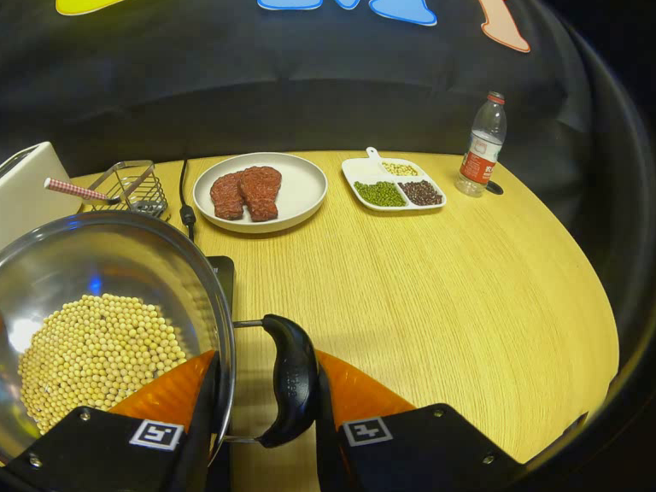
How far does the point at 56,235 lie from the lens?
14.4cm

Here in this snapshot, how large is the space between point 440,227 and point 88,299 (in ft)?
1.447

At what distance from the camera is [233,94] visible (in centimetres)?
40.1

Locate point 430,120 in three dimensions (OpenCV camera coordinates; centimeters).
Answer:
(23.6, -29.1, 50.4)

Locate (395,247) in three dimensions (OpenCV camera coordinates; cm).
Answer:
(9.0, 0.2, 35.5)

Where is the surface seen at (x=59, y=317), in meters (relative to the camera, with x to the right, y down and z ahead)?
(-0.222, 0.075, 0.142)

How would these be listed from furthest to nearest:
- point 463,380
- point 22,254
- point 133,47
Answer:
point 133,47 > point 463,380 > point 22,254

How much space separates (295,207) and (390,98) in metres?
0.324

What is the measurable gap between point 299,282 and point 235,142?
35.6 centimetres

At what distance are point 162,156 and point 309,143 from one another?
30.6 centimetres

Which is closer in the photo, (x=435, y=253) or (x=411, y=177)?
(x=435, y=253)

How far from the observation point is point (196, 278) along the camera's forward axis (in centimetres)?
14.2

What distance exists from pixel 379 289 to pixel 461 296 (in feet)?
0.352

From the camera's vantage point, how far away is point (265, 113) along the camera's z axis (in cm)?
44.5

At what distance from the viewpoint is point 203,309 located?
14.1 centimetres

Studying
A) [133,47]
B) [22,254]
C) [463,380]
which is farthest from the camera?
[133,47]

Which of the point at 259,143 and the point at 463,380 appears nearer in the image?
the point at 463,380

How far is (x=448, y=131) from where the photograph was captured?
1.733ft

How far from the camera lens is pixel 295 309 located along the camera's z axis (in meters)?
0.277

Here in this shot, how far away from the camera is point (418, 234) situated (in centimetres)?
37.6

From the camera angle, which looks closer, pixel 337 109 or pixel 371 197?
pixel 371 197

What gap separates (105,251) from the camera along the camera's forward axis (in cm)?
16.5

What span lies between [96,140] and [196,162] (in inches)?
9.70
